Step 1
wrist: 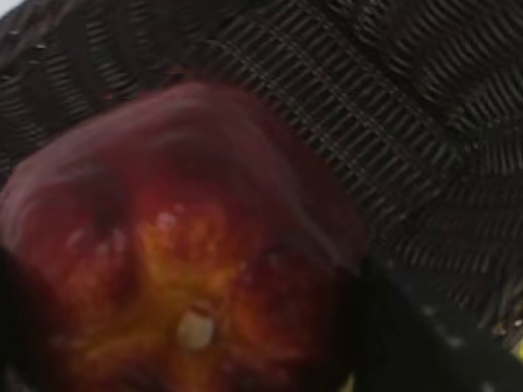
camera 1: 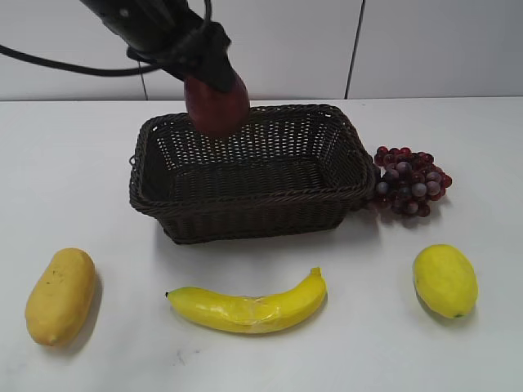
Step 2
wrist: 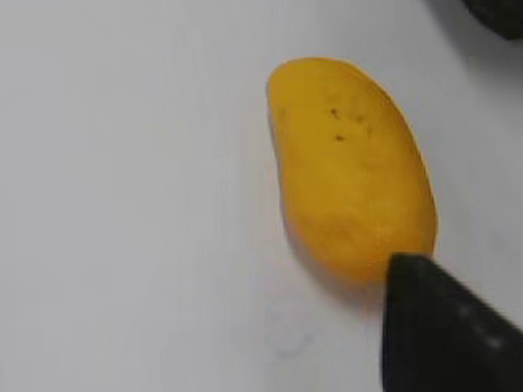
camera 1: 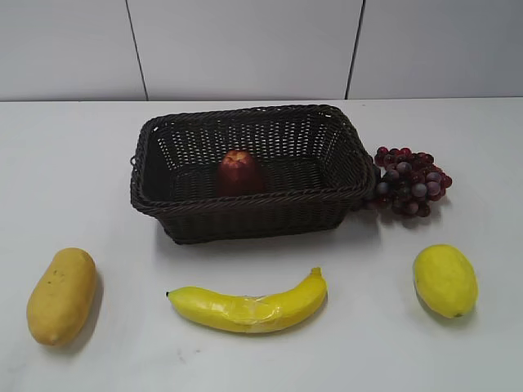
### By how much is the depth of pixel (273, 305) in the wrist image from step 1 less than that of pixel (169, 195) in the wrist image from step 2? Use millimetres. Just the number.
260

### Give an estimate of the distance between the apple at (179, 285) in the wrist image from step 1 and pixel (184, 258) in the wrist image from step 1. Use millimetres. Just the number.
4

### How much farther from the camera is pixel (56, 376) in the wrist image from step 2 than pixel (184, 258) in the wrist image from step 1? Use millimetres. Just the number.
215

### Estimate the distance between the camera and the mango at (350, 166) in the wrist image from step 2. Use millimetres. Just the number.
330

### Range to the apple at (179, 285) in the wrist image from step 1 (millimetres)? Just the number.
104

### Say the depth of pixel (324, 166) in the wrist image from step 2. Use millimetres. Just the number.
333

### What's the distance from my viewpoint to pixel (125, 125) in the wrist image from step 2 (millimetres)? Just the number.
387

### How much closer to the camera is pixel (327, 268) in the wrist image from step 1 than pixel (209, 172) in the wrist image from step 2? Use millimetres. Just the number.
263

